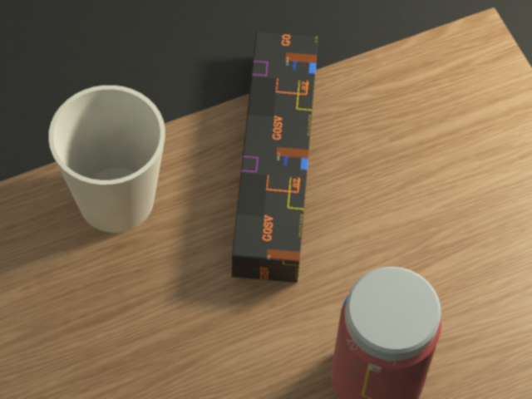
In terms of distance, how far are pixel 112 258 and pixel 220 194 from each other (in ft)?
0.300

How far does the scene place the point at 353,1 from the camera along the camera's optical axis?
3.710 feet

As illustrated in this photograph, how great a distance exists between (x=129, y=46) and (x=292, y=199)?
0.196 metres

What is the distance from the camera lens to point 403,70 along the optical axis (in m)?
1.100

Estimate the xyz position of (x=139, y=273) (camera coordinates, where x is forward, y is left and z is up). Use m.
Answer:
(1.014, 0.088, -0.051)

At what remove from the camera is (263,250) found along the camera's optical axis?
3.234 feet

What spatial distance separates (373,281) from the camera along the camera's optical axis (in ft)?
2.914

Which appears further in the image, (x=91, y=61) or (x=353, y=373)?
(x=91, y=61)

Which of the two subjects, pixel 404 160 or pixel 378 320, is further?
pixel 404 160

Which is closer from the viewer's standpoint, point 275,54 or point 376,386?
point 376,386

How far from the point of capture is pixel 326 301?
1.007 metres

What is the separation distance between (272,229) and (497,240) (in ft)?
0.542

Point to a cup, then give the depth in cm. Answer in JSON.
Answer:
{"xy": [110, 151], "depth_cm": 103.4}

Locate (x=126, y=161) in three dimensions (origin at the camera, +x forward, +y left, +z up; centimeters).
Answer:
(104.2, 10.0, 2.7)

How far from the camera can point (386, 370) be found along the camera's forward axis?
0.885 meters

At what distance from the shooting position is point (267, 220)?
997mm

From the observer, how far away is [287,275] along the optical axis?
1003mm

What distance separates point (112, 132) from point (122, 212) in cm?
6.1
